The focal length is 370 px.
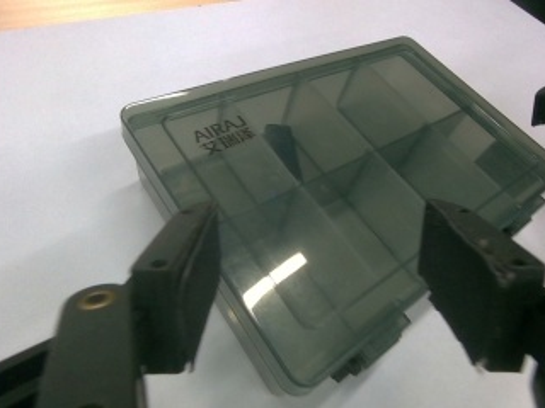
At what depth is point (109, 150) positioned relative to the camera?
0.200m

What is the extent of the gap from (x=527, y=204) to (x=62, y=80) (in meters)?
0.265

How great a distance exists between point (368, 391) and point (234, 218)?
0.313 feet

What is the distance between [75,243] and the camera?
0.168 m

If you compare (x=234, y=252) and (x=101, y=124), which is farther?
(x=101, y=124)

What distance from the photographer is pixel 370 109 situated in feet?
0.659

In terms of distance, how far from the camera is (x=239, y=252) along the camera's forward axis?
132 mm

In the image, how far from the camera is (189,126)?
160 millimetres

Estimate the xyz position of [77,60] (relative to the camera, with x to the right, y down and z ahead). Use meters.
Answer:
(-0.121, -0.089, 0.232)

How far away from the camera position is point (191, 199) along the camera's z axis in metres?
0.139

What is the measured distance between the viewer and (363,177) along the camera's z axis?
188 millimetres

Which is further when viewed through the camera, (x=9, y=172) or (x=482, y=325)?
(x=9, y=172)

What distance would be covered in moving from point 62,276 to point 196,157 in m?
0.077

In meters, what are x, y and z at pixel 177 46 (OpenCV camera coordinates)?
(-0.066, -0.110, 0.260)

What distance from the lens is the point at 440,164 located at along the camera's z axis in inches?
7.74

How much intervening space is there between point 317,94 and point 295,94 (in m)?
0.013

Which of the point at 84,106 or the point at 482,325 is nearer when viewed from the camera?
the point at 482,325

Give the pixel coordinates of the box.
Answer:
[332,204]
